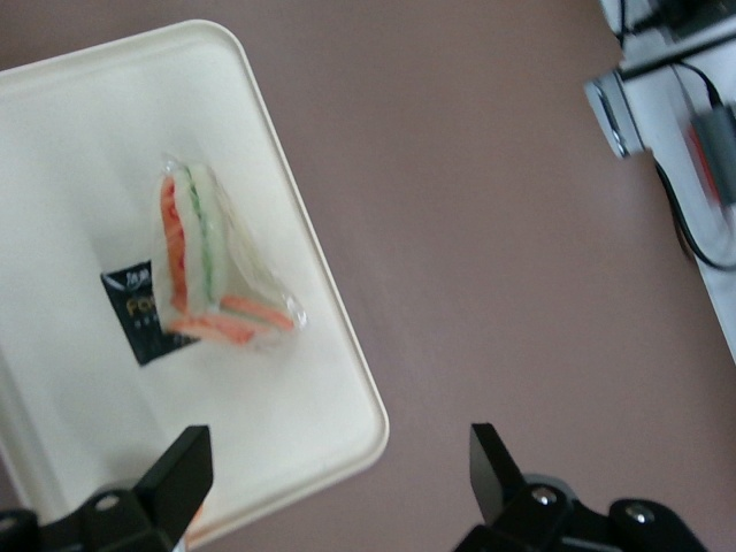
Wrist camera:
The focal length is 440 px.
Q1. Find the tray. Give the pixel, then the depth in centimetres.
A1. (68,151), 33 cm

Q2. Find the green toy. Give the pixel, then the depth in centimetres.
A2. not in view

